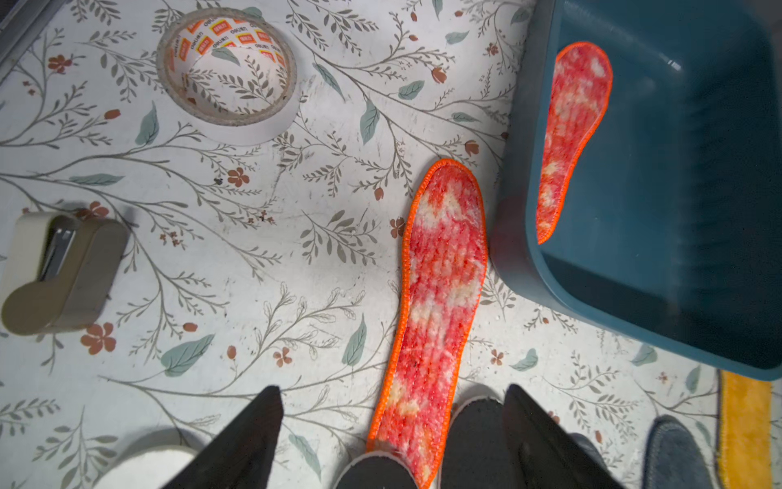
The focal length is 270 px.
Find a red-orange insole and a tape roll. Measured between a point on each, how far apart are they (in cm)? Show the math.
Red-orange insole: at (444, 247), depth ≈ 22.5 cm
Tape roll: at (226, 62), depth ≈ 21.7 cm
Offset across the image ≈ 22.2 cm
Depth offset = 22.5 − 21.7 = 0.8 cm
Straight-line distance = √(offset across the image² + depth offset²) = √(22.2² + 0.8²) = 22.2 cm
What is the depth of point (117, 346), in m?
0.170
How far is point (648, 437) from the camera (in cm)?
24.2
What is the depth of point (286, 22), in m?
0.236
